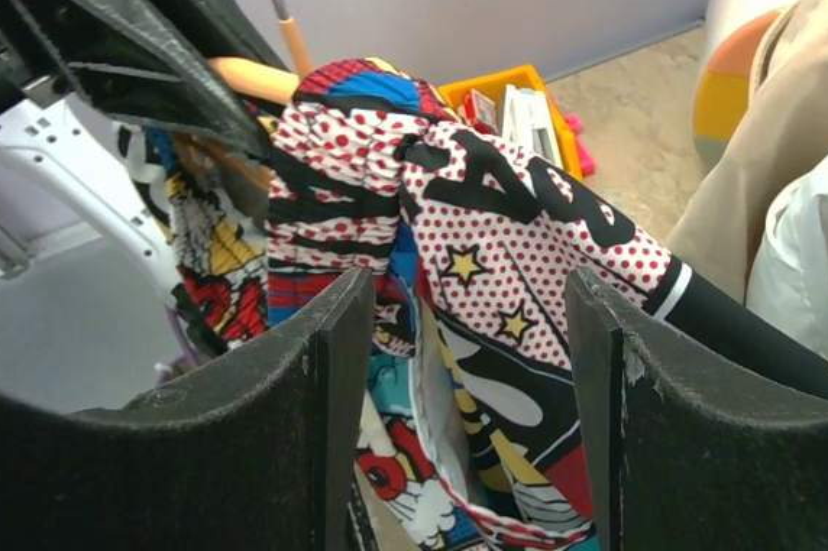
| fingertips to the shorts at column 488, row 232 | 1.5 cm |
